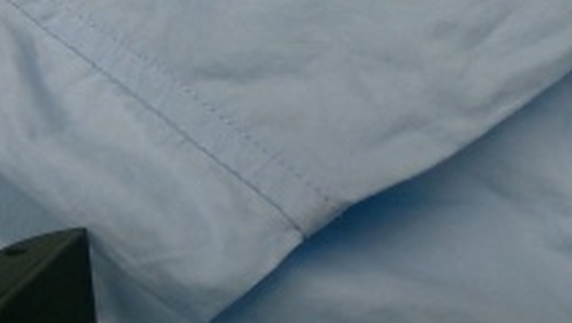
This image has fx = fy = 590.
### Camera-to-pixel column 473, row 237 range?
Roughly 9.5 centimeters.

### distance from camera to pixel column 505, row 234?
About 9.5 centimeters.

### Kindly provide the distance between pixel column 513, row 166 and pixel column 505, row 234.
Estimated: 1.2 centimeters.

### Less than 19 centimeters between the lens and pixel column 467, row 245? Yes or no?
yes

### Is pixel column 424, row 207 at less than 20 centimeters from the camera? Yes or no?
yes

### how far away is pixel column 513, row 166 from the camera in this shot
Its depth is about 9.9 centimeters.

### Where along the depth axis is pixel column 253, row 308, counting from the camera?
Around 9.1 centimeters.

